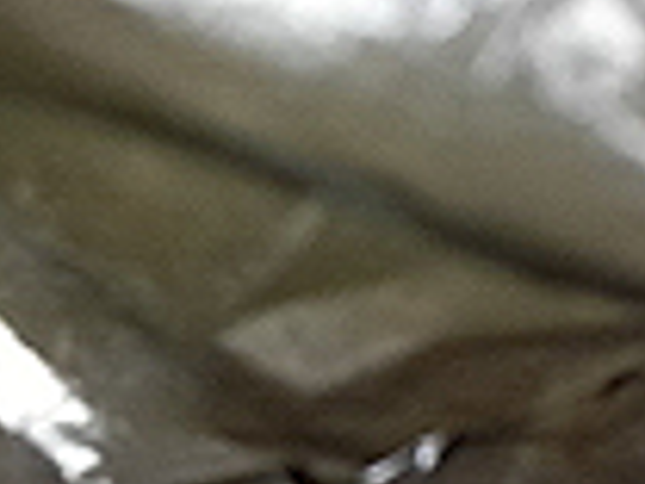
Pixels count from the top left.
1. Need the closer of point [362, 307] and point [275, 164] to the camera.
Point [362, 307].
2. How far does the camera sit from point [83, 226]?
18.1 centimetres.
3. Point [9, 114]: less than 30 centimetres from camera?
Yes.
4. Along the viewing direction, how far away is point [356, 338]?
16.0 centimetres.
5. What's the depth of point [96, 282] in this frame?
16.4 centimetres.
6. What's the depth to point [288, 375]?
17.5 centimetres.
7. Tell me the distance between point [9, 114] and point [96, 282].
6.2 centimetres.
